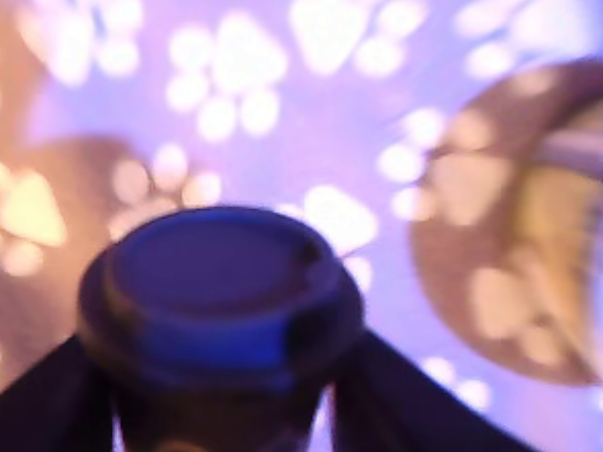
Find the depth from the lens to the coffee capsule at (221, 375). 9.7 centimetres
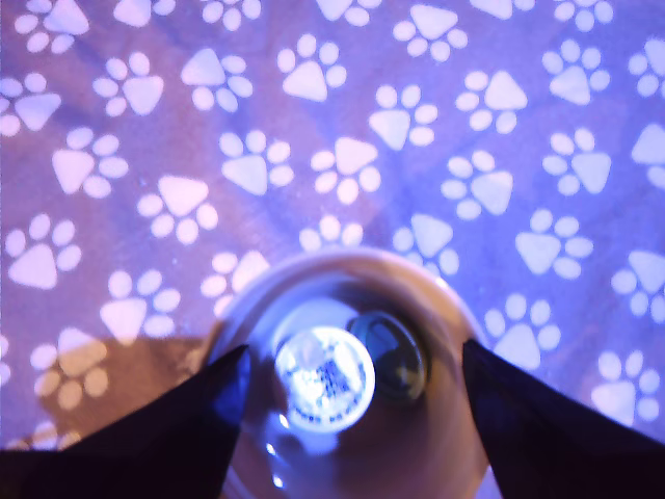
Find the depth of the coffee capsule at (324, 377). 15.8 centimetres
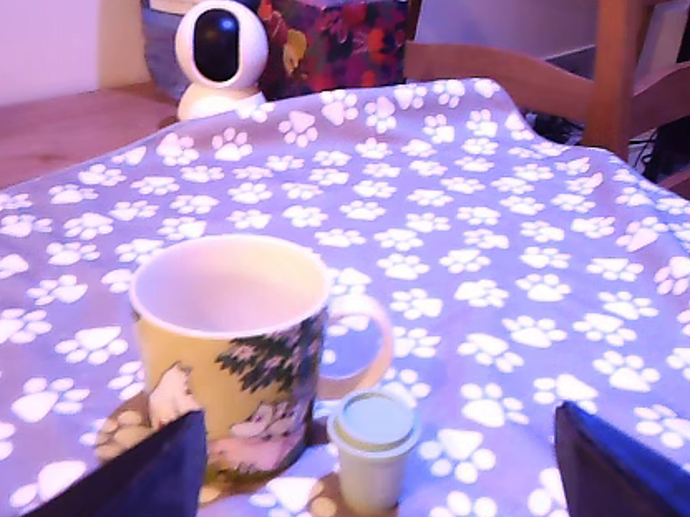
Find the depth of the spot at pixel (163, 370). 28.8 centimetres
